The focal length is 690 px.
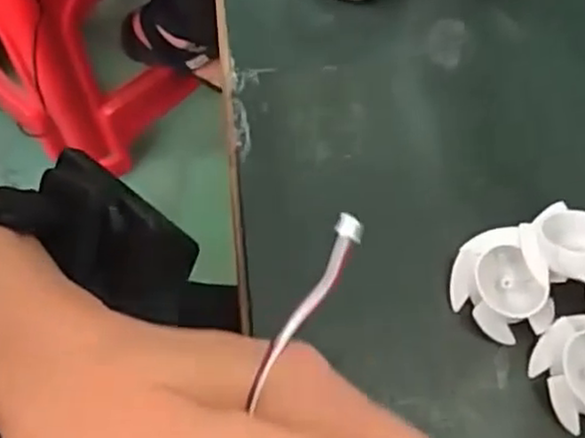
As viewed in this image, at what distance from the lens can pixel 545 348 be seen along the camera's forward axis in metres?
0.257

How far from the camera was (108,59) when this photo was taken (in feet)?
3.897

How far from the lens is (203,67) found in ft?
2.917

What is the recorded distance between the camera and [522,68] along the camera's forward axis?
31.0cm

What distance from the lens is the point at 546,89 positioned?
12.12 inches

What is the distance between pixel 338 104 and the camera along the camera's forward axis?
290 mm

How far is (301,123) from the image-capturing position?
29.0 centimetres

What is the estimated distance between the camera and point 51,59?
0.789m

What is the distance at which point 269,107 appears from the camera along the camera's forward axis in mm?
291
